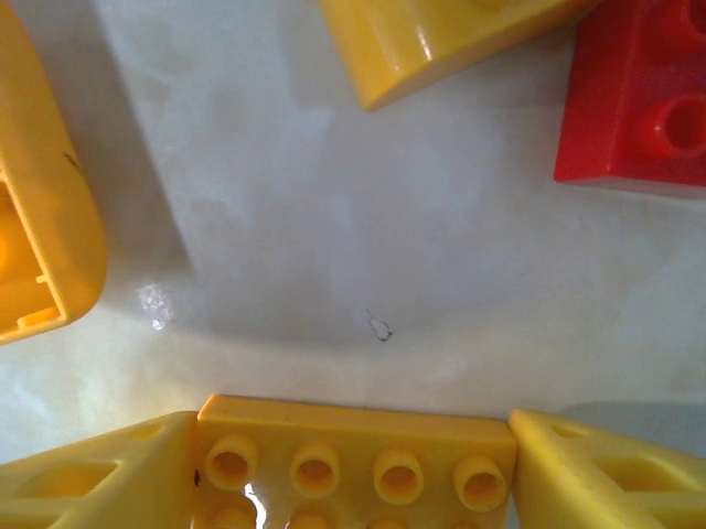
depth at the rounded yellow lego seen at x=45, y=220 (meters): 0.067
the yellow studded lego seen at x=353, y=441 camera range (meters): 0.085
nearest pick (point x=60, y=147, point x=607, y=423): point x=60, y=147
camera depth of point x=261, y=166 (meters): 0.086
